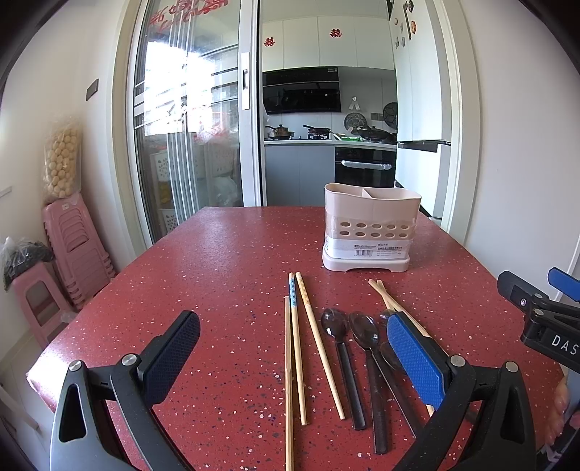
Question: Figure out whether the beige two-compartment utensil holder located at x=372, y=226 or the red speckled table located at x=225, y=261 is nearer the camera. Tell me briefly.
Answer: Should be the beige two-compartment utensil holder.

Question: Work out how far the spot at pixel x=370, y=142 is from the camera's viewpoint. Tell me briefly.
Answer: Around 1787 mm.

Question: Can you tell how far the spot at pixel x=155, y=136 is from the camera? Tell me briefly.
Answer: Looks like 762 mm.

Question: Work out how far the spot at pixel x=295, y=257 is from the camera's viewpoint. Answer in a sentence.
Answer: I'd say 417 mm.

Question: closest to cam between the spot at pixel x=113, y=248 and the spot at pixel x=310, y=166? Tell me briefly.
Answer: the spot at pixel x=113, y=248

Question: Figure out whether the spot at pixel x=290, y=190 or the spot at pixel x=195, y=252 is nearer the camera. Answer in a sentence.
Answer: The nearer one is the spot at pixel x=195, y=252.

